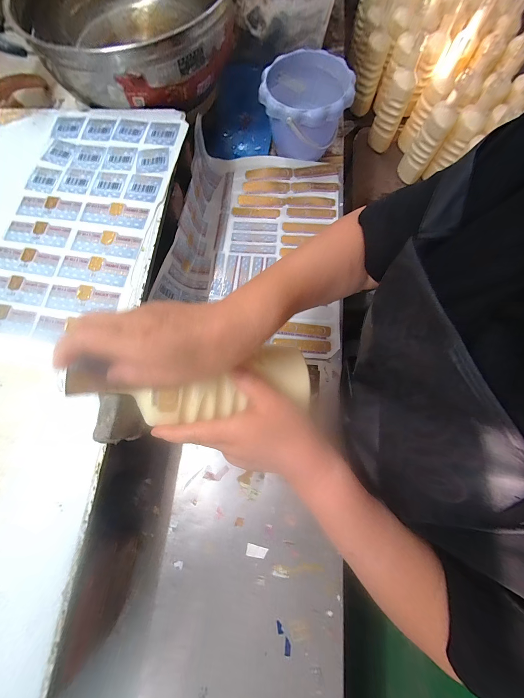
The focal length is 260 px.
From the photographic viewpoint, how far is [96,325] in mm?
187

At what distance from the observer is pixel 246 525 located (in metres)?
0.36

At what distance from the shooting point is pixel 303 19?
53.0cm

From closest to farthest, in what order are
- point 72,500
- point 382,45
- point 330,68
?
point 72,500 → point 330,68 → point 382,45

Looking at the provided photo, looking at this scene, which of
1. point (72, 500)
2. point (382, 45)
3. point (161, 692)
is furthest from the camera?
point (382, 45)

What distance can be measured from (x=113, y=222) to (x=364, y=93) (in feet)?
3.56

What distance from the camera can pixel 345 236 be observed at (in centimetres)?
27.7

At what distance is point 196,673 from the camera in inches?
12.73

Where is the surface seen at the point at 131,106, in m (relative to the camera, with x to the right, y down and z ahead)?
(-0.201, -0.372, 0.393)

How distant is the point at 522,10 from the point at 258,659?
1.64 metres

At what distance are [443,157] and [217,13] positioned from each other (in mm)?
740

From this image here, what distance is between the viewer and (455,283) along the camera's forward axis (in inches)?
8.04

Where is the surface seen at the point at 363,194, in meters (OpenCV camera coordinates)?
(0.335, -0.510, 0.848)

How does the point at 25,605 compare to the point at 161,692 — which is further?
the point at 161,692

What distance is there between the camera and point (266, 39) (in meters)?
0.57

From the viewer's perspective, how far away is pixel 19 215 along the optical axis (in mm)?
361

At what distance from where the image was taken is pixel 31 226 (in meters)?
0.35

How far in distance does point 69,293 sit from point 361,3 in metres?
1.53

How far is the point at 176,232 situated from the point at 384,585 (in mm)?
501

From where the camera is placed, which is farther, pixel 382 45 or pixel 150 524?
pixel 382 45

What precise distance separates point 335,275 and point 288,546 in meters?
0.36

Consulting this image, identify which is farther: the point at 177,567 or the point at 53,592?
the point at 177,567

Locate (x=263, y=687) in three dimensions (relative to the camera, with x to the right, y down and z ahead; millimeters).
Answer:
(2, 421, 318)
